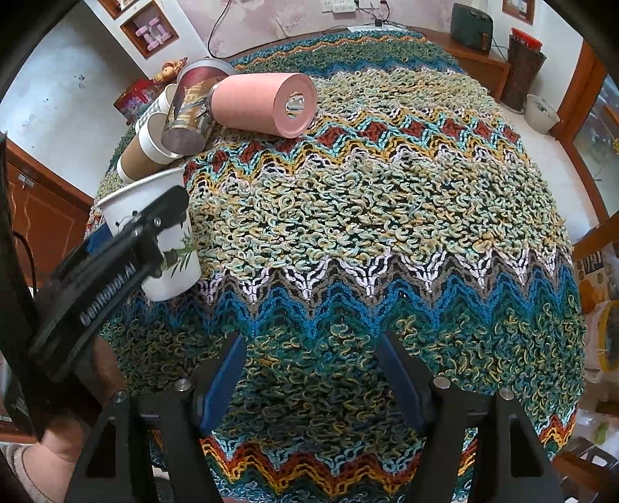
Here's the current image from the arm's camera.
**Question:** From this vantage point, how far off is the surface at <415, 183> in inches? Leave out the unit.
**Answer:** 6.5

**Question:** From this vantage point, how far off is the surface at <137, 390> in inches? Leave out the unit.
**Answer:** 6.7

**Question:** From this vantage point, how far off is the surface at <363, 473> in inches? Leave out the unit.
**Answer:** 4.7

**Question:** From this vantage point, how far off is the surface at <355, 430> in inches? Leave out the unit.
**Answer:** 5.1

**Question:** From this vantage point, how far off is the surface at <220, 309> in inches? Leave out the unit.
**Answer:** 6.8

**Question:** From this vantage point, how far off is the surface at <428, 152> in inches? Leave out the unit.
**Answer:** 6.6

